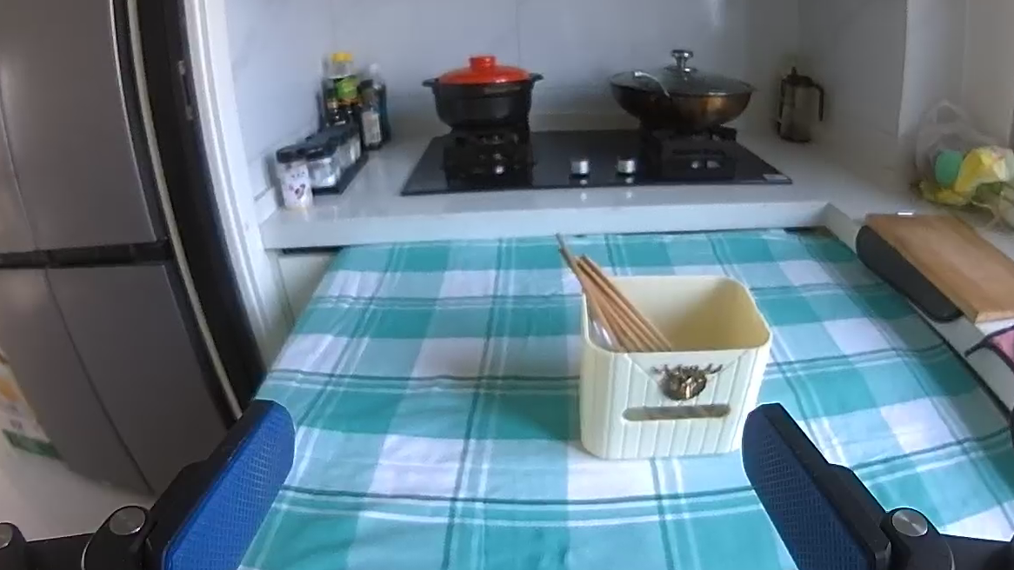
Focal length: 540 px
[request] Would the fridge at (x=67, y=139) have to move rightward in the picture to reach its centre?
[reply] yes
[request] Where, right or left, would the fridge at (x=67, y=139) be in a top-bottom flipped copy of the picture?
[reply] left
